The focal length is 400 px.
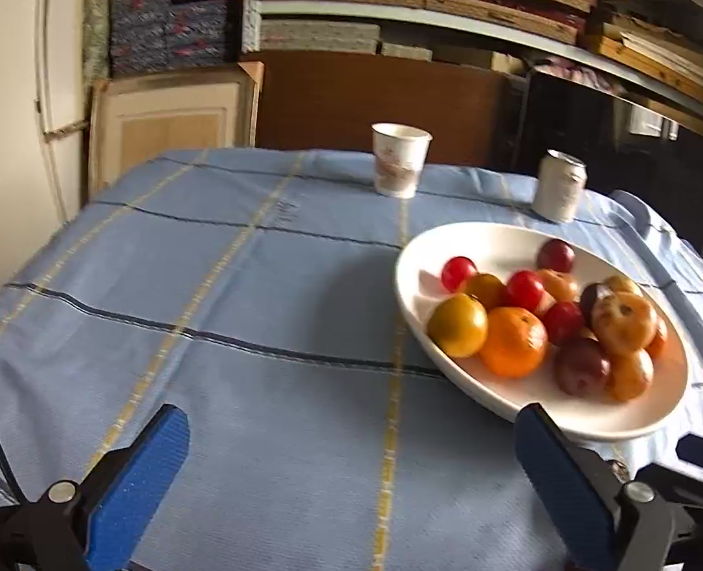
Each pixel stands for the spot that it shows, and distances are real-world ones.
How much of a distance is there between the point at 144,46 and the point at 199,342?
147.8cm

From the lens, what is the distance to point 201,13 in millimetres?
1111

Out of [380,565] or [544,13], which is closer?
[380,565]

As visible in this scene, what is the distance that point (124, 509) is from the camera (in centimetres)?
6.7

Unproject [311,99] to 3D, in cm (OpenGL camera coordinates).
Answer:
(-12.9, 60.9, -120.0)

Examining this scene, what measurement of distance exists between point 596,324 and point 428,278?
0.458ft

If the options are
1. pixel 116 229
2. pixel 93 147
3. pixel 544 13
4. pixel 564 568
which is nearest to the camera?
pixel 564 568

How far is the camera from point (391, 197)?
0.500 m

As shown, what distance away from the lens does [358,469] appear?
0.640ft

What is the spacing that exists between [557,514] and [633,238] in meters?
0.562

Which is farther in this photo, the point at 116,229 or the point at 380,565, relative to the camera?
the point at 116,229

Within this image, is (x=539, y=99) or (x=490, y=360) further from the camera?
(x=539, y=99)

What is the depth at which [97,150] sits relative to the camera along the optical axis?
119.3 centimetres

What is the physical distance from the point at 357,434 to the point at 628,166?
1403 millimetres

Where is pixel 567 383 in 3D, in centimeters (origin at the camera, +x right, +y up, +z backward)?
(14.1, -6.3, -22.7)

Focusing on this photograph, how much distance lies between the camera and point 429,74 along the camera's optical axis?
1137 millimetres

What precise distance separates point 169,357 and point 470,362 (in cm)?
20.0

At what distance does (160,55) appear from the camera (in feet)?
3.899

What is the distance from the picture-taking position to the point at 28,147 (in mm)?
941

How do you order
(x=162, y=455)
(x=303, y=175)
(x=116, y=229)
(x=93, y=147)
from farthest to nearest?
(x=93, y=147) → (x=303, y=175) → (x=116, y=229) → (x=162, y=455)

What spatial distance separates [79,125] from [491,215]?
1462 millimetres

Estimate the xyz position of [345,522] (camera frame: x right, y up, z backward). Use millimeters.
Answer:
(-3, -115, -169)

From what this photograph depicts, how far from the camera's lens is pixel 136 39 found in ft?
3.761
